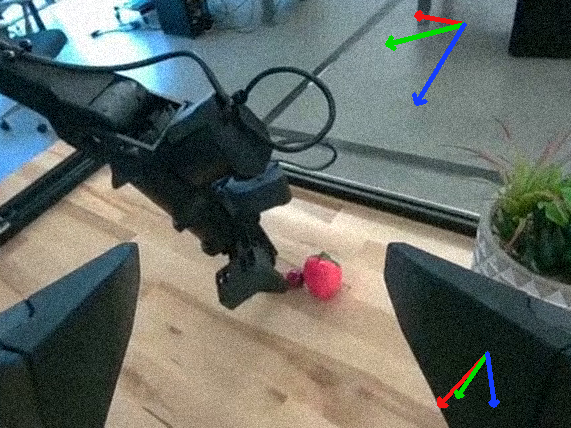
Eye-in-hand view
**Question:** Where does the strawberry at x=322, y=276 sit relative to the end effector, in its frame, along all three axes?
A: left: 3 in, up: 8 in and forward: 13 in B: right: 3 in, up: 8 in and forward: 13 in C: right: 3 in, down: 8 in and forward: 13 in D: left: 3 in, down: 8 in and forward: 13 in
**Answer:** C

